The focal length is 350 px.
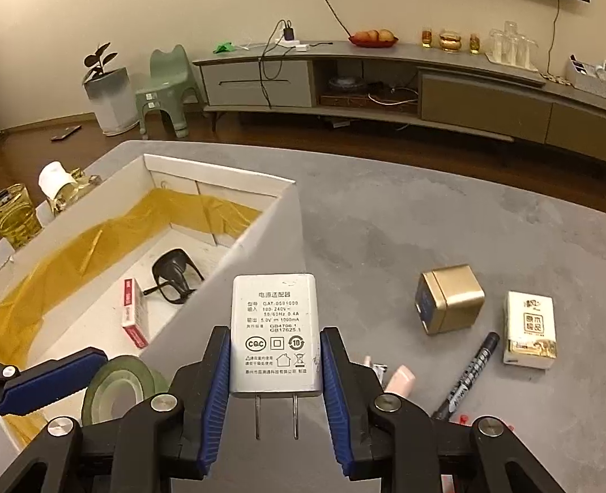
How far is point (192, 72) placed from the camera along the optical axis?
189.3 centimetres

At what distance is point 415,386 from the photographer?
272 millimetres

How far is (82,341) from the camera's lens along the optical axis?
32.7 cm

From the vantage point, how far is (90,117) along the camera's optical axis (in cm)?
255.2

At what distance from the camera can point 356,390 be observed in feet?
0.279

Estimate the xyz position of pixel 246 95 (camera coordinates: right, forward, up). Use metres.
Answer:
(-0.267, 1.588, 0.743)

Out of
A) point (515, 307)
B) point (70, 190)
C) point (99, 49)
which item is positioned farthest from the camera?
point (99, 49)

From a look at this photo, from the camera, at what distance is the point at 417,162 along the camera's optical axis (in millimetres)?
1408

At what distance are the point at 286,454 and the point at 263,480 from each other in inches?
1.11

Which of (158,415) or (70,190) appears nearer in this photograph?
(158,415)

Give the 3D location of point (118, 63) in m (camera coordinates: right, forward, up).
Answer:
(-1.335, 2.048, 1.363)

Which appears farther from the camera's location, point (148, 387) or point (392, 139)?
point (392, 139)

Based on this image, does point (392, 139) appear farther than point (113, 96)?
No

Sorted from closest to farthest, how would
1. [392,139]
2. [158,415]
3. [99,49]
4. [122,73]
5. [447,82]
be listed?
[158,415], [447,82], [392,139], [99,49], [122,73]

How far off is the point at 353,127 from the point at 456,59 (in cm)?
65.2

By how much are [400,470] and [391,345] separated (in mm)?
262

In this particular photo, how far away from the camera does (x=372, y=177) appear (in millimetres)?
521

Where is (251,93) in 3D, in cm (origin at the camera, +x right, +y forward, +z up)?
(-23.8, 156.6, 74.1)

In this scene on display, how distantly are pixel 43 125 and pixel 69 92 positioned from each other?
87.7 cm

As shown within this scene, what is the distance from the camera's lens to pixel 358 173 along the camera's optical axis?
531mm

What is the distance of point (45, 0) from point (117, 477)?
347.3cm

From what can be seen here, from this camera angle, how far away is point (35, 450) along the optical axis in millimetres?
49
